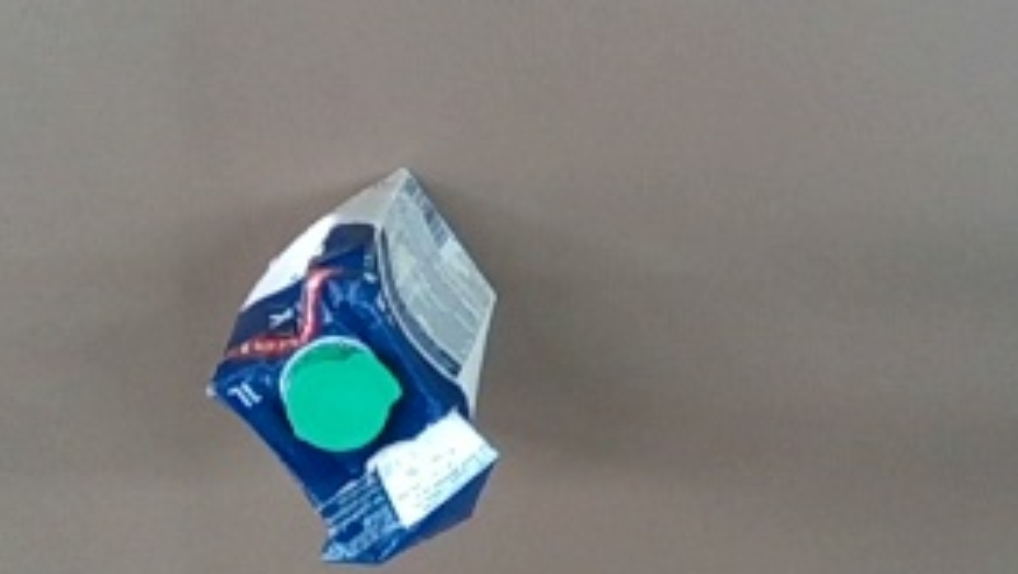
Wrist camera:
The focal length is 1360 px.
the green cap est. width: 33 mm
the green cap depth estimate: 399 mm
